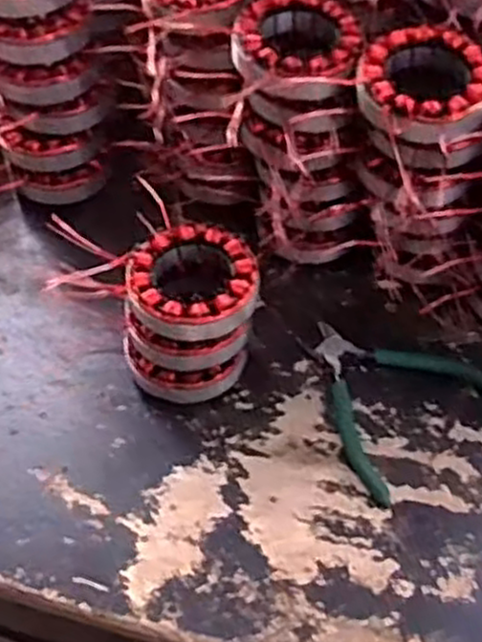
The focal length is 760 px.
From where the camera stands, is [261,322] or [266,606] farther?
[261,322]

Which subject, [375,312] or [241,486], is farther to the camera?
[375,312]

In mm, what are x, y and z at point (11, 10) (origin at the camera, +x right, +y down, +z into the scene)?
(-164, -223, 568)

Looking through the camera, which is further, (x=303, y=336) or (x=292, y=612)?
(x=303, y=336)

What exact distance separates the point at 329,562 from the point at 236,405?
0.135 meters

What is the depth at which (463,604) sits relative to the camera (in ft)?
1.506

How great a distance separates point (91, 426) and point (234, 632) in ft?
0.595

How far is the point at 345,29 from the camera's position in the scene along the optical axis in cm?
53.0

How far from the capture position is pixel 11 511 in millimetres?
507

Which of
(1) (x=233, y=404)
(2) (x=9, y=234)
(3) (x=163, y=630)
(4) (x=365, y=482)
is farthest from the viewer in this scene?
(2) (x=9, y=234)

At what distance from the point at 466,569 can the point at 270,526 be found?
0.419 ft

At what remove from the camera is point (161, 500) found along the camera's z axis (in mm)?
511

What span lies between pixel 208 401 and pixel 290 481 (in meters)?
0.089

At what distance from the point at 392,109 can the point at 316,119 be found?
6.0 cm

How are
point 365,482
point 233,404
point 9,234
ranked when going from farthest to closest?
point 9,234, point 233,404, point 365,482

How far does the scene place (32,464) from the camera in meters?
0.531

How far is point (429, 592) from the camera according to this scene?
1.520 ft

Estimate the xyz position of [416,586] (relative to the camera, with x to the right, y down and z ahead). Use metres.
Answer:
(0.110, 0.166, 0.466)

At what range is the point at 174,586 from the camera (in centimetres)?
47.2

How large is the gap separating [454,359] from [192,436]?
0.207 m

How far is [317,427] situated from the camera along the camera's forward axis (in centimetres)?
54.4

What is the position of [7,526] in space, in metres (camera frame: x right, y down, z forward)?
(-0.153, 0.135, 0.500)

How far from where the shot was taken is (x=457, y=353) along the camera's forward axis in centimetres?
57.9
